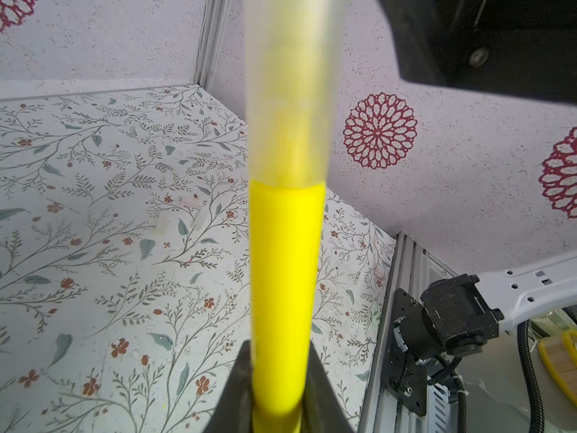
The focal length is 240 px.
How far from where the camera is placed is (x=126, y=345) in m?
0.257

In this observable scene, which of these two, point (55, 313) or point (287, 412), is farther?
point (55, 313)

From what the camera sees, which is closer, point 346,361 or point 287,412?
point 287,412

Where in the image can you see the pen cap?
[291,93]

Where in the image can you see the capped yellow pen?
[280, 300]

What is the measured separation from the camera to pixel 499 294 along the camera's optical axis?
32.3 centimetres

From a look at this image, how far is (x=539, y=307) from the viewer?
305 millimetres

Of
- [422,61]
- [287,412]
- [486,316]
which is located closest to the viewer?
[287,412]

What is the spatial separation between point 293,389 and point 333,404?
1.1cm

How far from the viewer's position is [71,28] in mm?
435

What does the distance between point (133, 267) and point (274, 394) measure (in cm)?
31.7

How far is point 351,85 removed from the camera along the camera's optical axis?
1.922ft

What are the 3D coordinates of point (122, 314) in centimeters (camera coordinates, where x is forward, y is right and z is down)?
(27.2, -19.1, 10.6)

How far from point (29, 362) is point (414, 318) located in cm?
48.3

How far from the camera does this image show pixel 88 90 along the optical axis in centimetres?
49.9

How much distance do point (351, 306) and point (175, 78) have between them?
28.59 inches

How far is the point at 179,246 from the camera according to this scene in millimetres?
357

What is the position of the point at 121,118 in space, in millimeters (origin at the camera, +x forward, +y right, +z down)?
(476, -338, -186)

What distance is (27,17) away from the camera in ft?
1.240
